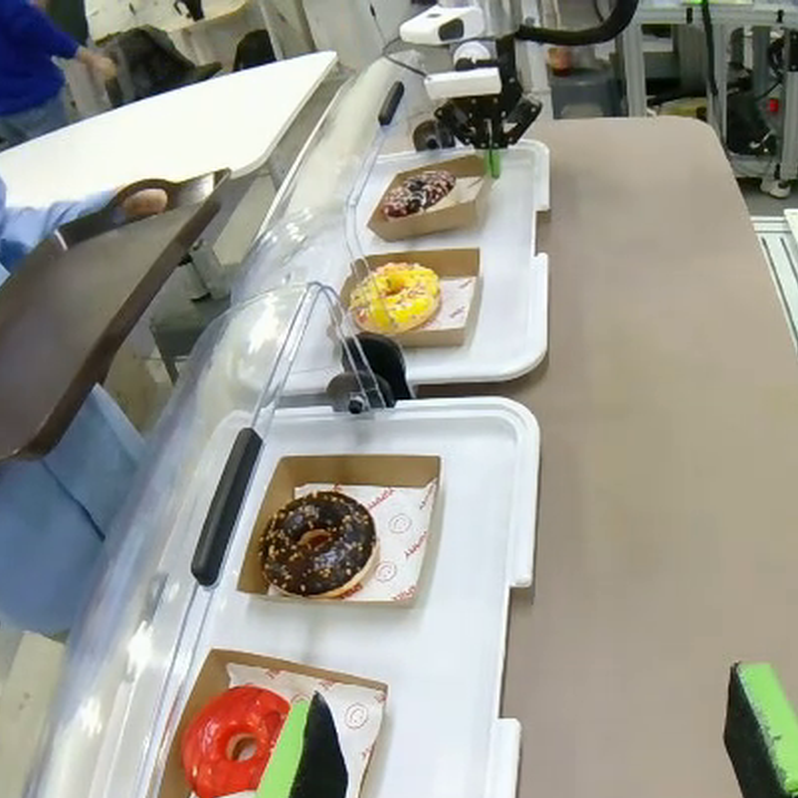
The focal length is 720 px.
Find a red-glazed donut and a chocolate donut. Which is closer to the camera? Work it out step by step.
Red-glazed donut: pixel (249, 715), depth ≈ 45.9 cm
Chocolate donut: pixel (319, 542), depth ≈ 54.4 cm
Compare the depths: 45.9 < 54.4
Closer to the camera: red-glazed donut
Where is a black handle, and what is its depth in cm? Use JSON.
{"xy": [225, 502], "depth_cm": 35.3}
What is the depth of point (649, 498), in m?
0.558
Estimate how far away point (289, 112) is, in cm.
121.5
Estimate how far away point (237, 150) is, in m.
1.150
